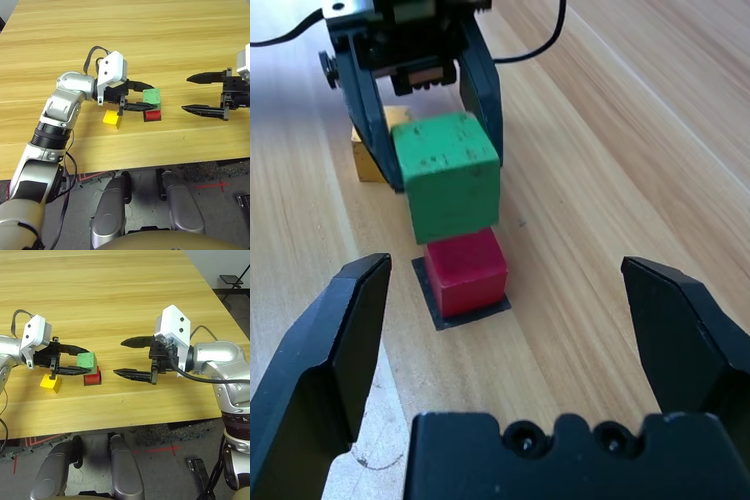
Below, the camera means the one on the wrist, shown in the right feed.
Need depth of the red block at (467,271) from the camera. 229 mm
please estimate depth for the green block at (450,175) 170 mm
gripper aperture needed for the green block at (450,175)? 41 mm
